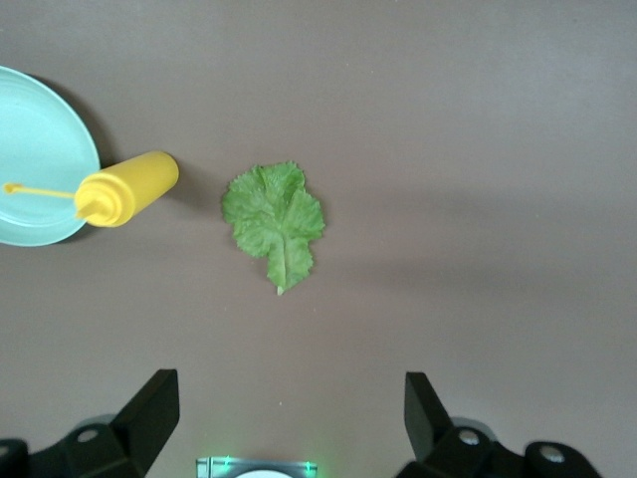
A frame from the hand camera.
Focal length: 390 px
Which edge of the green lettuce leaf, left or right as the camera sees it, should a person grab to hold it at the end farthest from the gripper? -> left
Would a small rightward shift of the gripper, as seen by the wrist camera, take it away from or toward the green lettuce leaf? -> away from
